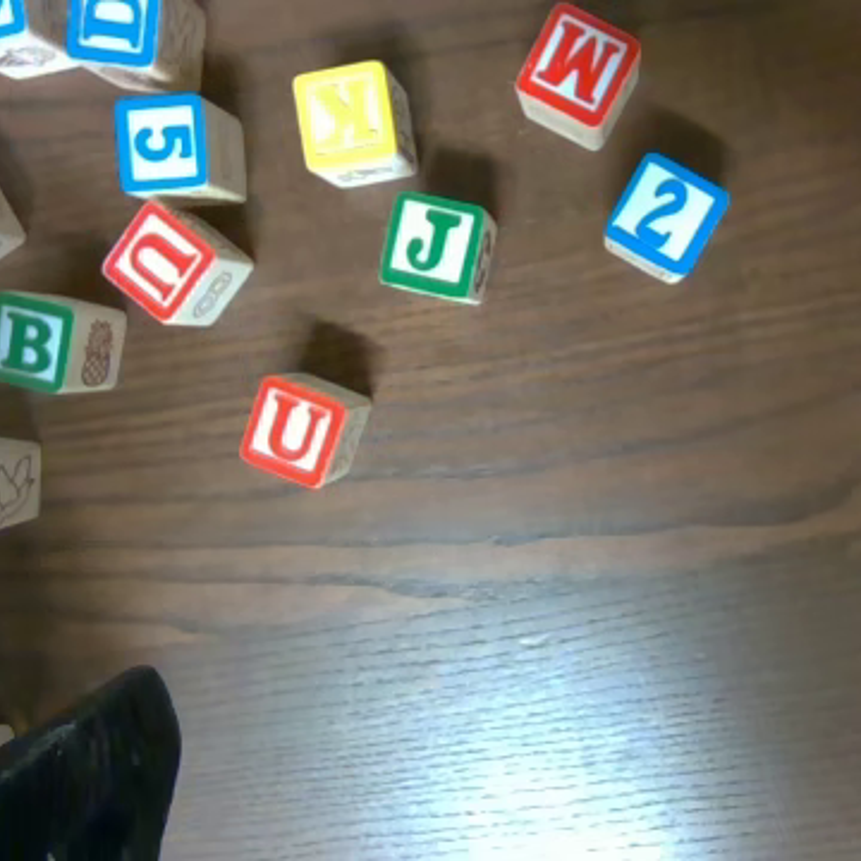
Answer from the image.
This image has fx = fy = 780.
Reading the photo row by row from the bottom, which of the green cube at (x=441, y=237) or the yellowish cube at (x=350, y=96) would you reach first? the green cube
Which of the yellowish cube at (x=350, y=96) or the green cube at (x=441, y=237) has the larger y coordinate if y increases upward in the image? the yellowish cube
